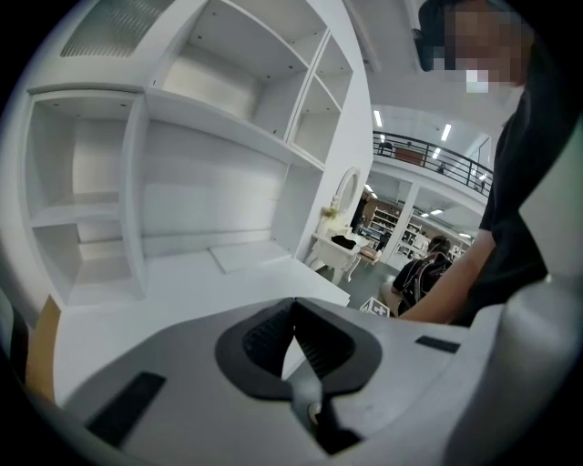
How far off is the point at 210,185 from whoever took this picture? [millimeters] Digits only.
487
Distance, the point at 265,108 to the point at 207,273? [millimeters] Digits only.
674
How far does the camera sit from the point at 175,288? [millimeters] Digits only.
340
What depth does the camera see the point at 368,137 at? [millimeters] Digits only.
1457
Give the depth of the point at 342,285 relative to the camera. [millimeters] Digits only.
1936
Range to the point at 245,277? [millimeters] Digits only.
508
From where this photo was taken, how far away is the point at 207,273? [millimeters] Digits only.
453
